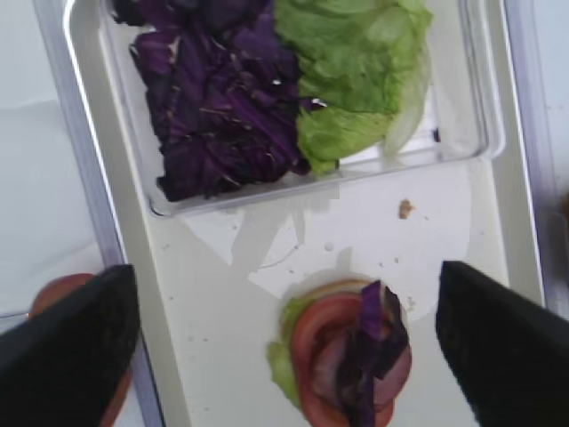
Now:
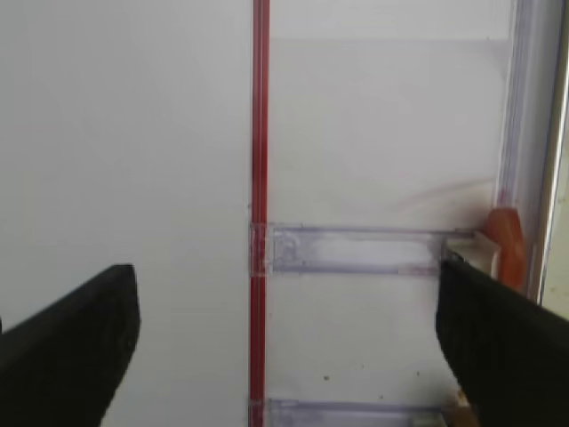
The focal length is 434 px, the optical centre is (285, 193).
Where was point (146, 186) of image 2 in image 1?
out of view
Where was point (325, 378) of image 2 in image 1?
out of view
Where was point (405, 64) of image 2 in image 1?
out of view
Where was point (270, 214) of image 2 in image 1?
out of view
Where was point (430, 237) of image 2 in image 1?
hidden
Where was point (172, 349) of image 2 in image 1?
out of view
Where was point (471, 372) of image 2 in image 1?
on the gripper
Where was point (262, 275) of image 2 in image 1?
out of view
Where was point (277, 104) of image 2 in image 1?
out of view
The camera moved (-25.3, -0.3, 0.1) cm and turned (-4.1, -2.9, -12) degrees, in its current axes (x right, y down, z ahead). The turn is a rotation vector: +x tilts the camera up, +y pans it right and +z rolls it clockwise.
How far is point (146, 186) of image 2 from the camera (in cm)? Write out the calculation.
In image 1: out of view, so can't triangulate
Depth ≈ 30.3 cm
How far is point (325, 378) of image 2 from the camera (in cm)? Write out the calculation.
In image 1: out of view, so can't triangulate
Depth ≈ 32.5 cm
